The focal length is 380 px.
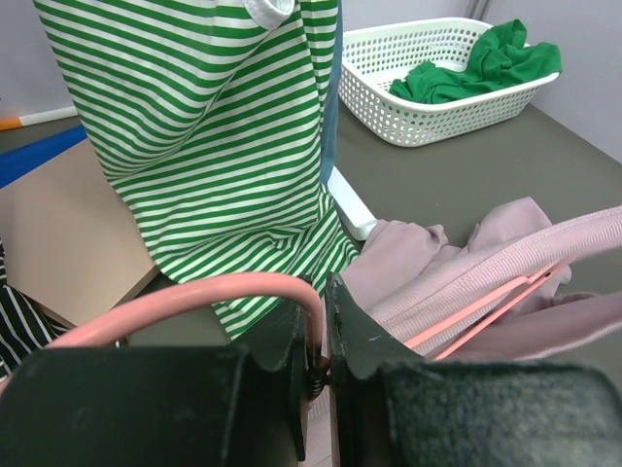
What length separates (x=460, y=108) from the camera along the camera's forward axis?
525 mm

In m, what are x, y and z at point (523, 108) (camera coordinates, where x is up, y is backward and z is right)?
(0.213, -0.638, 0.352)

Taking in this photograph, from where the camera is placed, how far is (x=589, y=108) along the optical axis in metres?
0.663

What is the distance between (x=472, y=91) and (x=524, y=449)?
0.713 metres

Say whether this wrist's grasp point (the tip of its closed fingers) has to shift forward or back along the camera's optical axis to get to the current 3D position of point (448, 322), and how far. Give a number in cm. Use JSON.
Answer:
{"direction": "forward", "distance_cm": 4.2}

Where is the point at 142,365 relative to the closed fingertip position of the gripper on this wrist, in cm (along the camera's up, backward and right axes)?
(0.7, 11.6, -1.6)

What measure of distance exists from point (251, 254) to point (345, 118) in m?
0.331

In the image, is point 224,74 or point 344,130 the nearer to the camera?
point 224,74

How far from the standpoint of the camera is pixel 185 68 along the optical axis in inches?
9.49

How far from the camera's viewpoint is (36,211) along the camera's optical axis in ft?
1.265

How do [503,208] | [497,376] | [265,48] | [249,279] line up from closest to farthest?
[497,376] < [249,279] < [265,48] < [503,208]

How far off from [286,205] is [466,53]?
60.9 centimetres

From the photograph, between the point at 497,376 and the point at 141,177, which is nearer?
the point at 497,376

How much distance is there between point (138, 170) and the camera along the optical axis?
13.21 inches

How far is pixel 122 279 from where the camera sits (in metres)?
0.336

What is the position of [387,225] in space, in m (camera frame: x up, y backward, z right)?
(0.010, -0.424, 0.080)

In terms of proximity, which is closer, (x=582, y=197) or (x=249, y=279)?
(x=249, y=279)

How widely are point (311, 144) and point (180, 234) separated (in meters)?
0.141

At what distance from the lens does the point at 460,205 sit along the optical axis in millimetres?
501

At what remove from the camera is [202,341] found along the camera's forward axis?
0.350 metres

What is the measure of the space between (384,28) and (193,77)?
20.27 inches

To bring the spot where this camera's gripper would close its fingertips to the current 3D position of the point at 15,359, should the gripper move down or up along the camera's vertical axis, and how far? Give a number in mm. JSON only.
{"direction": "down", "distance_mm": 69}

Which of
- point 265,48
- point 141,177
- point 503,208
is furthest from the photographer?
point 503,208

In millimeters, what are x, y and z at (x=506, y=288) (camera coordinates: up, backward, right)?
(-29, -203, 103)

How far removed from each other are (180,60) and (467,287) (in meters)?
0.221

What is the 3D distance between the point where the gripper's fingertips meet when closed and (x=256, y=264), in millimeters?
229

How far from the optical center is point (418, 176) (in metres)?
0.532
